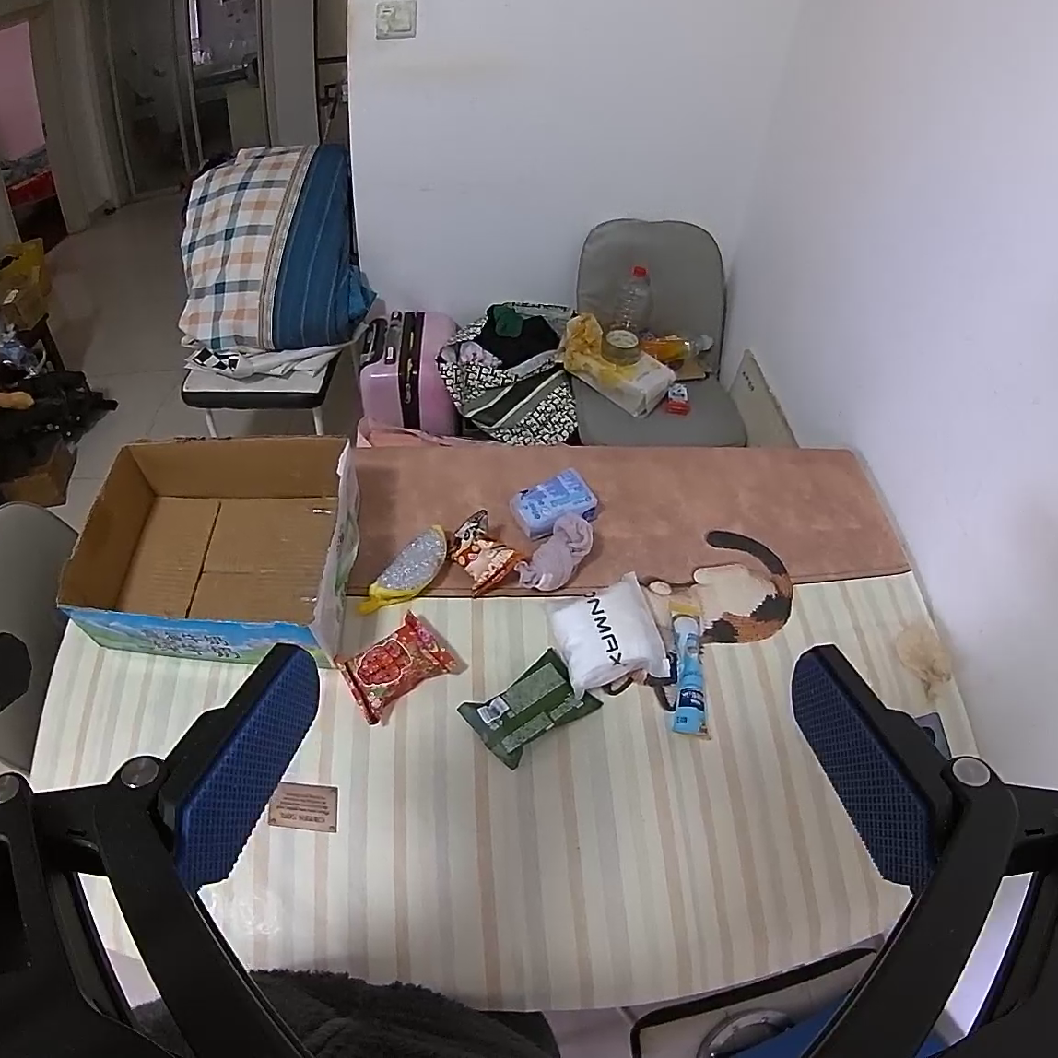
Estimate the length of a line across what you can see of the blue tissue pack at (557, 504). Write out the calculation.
True span: about 9.9 cm
Endpoints: (518, 523), (591, 489)
Apparent span = sqrt((591 - 518)^2 + (523 - 489)^2) = 81 px
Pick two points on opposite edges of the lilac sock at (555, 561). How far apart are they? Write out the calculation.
True span: about 10.3 cm
Endpoints: (534, 589), (587, 519)
Apparent span = sqrt((587 - 534)^2 + (589 - 519)^2) = 88 px
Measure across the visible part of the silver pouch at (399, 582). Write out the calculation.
True span: about 12.0 cm
Endpoints: (370, 612), (446, 535)
Apparent span = sqrt((446 - 370)^2 + (612 - 535)^2) = 108 px
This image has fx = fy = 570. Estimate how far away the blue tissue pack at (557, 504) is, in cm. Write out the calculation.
Depth = focal length * true span / apparent span = 570 * 9.9 / 81 = 69.7 cm
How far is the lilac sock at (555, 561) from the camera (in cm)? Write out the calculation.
Depth = focal length * true span / apparent span = 570 * 10.3 / 88 = 66.7 cm
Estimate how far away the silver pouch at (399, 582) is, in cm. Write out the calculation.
Depth = focal length * true span / apparent span = 570 * 12.0 / 108 = 63.3 cm
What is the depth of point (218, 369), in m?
1.26
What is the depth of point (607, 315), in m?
1.36
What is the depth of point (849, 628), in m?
0.59
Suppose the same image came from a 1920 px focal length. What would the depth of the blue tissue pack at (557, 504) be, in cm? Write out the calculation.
Depth = focal length * true span / apparent span = 1920 * 9.9 / 81 = 234.7 cm
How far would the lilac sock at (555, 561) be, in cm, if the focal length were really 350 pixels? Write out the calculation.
Depth = focal length * true span / apparent span = 350 * 10.3 / 88 = 41.0 cm
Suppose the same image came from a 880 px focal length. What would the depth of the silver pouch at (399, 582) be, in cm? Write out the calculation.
Depth = focal length * true span / apparent span = 880 * 12.0 / 108 = 97.8 cm
